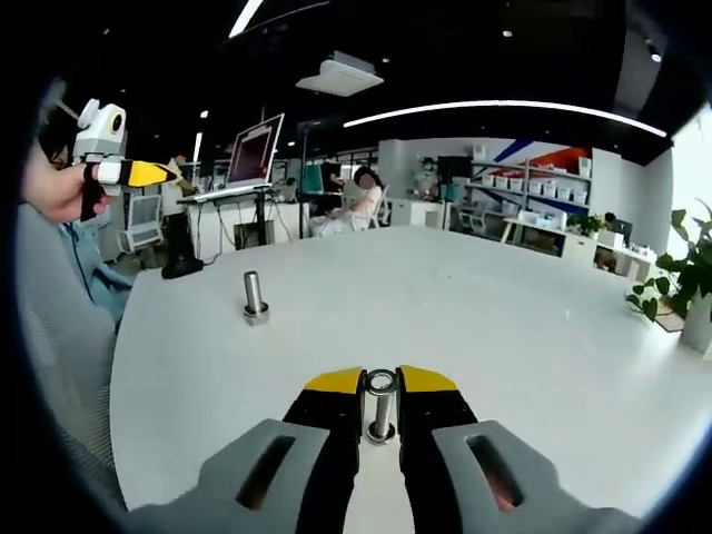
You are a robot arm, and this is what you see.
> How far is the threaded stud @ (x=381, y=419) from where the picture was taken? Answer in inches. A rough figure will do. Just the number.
5
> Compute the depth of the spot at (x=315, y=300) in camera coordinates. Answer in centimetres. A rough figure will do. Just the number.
34
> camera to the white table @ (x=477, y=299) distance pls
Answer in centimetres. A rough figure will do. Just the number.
36
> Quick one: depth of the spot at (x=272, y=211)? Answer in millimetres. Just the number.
1949
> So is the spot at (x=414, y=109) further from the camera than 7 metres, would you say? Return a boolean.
false
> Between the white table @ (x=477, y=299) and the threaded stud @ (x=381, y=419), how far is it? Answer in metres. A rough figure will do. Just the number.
0.30
